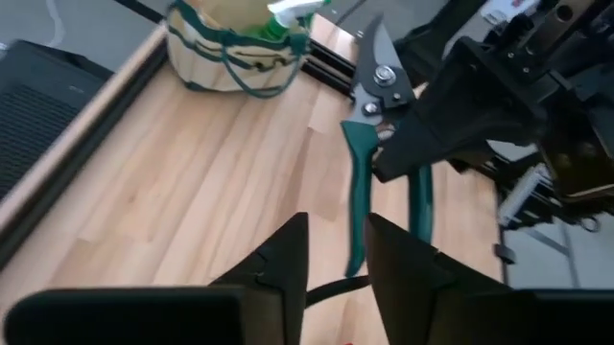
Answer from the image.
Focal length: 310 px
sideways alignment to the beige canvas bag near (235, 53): Left 10.6cm.
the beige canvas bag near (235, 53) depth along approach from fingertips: 32.8cm.
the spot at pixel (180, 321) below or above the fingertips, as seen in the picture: Below.
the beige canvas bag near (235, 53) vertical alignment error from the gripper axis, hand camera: Up 6.7cm.
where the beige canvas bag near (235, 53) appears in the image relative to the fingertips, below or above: Above.
